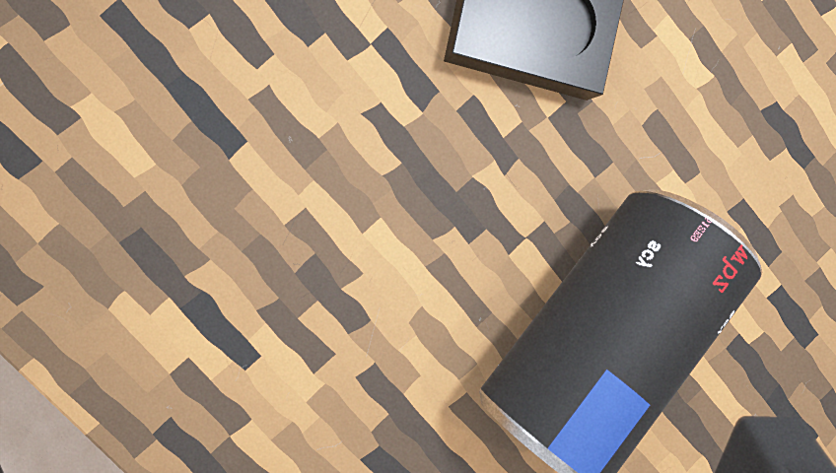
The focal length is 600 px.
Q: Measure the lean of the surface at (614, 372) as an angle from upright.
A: About 74°
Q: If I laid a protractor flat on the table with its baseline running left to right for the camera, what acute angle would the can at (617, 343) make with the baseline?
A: About 51°
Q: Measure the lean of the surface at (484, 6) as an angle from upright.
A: About 90°
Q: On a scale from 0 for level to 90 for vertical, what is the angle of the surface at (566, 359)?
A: About 47°
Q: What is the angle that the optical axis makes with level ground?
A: About 79°
